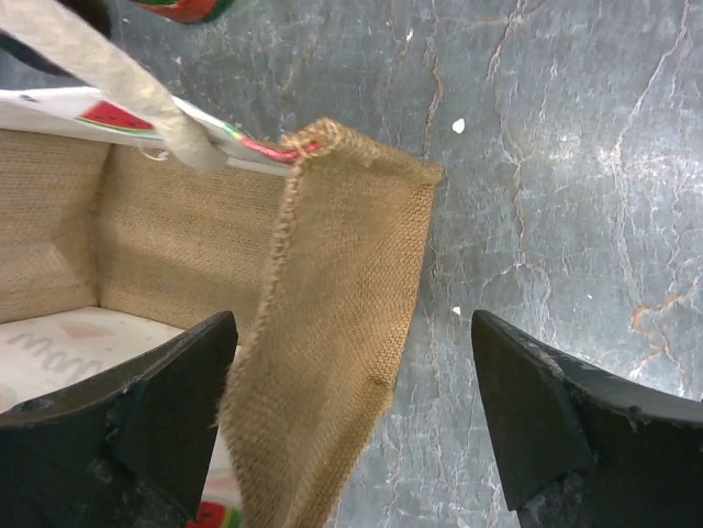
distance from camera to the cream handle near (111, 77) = 9.4 cm
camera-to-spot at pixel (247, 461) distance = 11.7 cm
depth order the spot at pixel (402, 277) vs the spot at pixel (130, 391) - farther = The spot at pixel (402, 277)
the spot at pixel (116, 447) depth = 7.6 cm
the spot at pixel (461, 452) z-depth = 24.3 cm
